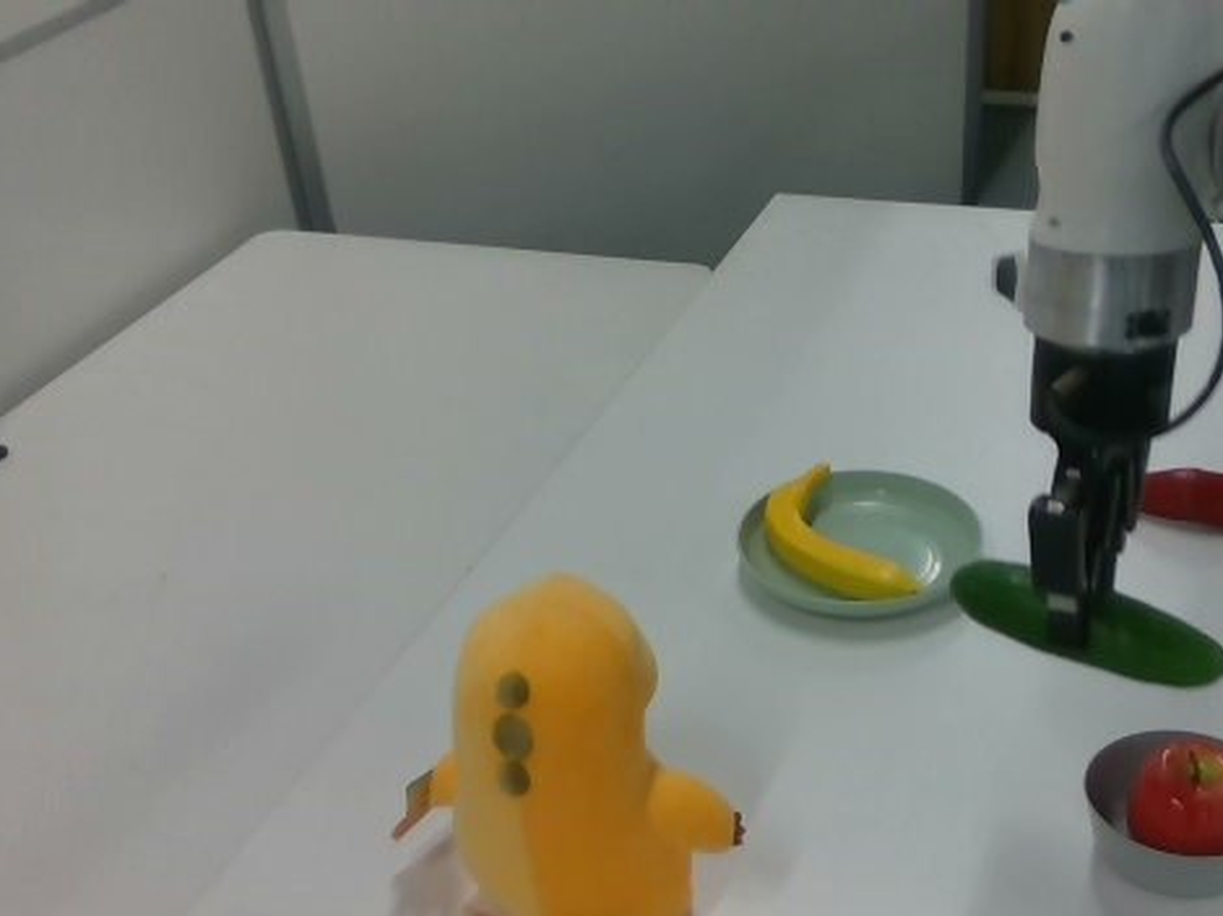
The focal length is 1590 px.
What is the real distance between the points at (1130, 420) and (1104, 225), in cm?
10.6
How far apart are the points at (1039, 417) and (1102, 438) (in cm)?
3.8
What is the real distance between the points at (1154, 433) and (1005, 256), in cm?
13.3
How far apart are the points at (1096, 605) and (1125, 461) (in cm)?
9.9
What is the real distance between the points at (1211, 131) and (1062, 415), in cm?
15.7
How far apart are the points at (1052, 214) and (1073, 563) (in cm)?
18.2
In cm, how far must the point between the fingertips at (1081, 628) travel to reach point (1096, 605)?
2.3
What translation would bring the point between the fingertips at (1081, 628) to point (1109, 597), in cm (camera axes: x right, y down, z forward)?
1.9, -1.8, 0.7
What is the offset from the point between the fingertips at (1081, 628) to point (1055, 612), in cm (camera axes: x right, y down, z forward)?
-2.3, -0.9, -3.5
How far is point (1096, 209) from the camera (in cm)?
78.7
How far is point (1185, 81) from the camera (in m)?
0.755
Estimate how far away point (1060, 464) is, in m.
0.856
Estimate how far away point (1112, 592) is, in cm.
93.6
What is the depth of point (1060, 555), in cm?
85.1
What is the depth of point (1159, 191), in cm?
77.8
